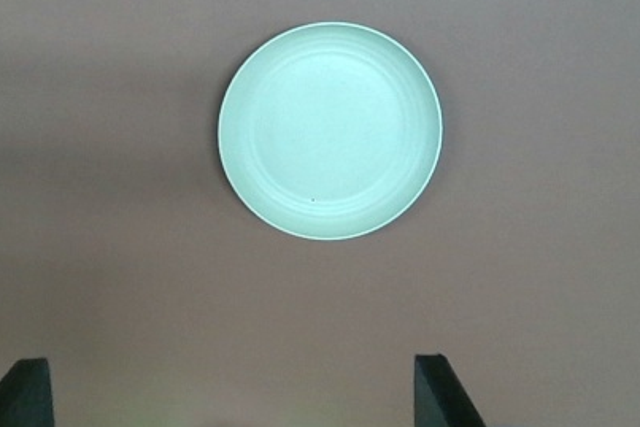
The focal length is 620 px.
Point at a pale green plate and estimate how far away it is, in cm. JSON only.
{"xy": [331, 118], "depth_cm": 63.6}
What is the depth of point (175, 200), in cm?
66.7
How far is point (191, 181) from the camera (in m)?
0.661
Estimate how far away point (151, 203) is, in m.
0.668
